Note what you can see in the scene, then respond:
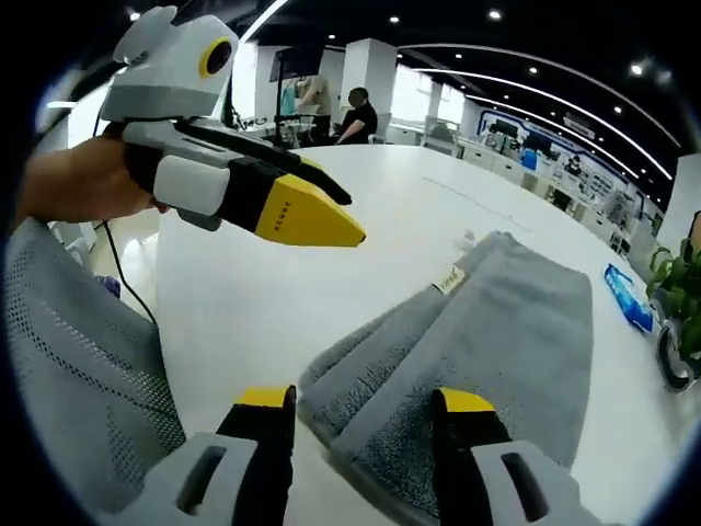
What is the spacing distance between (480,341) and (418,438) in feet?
0.289

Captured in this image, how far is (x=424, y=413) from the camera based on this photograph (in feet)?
0.342

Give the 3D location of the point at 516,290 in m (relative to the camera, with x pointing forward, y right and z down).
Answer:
(0.197, 0.159, 0.011)

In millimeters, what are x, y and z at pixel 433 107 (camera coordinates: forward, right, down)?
(4253, 1756, -4159)

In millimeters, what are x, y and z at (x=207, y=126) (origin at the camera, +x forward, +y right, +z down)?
(93, -92, -92)

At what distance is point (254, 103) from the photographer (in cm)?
246.6

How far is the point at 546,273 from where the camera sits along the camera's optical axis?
0.762ft

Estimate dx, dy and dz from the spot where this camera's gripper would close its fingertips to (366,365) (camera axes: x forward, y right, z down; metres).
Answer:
(0.001, -0.008, -0.005)

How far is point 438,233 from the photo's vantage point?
29.0 centimetres

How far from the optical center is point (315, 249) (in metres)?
0.239

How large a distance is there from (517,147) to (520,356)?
5.372 m

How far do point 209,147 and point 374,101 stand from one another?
14.793 ft

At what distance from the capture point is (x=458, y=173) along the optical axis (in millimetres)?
638

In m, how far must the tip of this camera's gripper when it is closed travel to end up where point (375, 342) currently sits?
0.022

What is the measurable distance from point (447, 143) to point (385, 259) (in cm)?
278.6

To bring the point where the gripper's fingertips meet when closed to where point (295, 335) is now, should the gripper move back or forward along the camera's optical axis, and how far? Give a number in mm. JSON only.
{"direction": "forward", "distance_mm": 31}

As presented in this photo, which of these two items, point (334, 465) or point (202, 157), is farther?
point (334, 465)

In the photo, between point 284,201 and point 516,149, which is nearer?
point 284,201

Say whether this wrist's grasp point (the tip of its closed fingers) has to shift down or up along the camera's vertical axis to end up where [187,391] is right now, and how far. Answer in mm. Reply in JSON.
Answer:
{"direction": "down", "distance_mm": 21}

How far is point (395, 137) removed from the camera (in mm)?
2800

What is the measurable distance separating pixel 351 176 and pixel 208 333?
398 mm

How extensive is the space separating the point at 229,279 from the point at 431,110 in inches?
239.08

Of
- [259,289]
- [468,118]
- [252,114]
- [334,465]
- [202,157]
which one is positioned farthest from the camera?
[468,118]

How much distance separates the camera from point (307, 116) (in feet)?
5.257

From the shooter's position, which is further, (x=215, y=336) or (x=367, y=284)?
(x=367, y=284)

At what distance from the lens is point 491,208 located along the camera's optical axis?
1.385ft

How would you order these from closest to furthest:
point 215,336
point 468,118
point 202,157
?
point 202,157 < point 215,336 < point 468,118
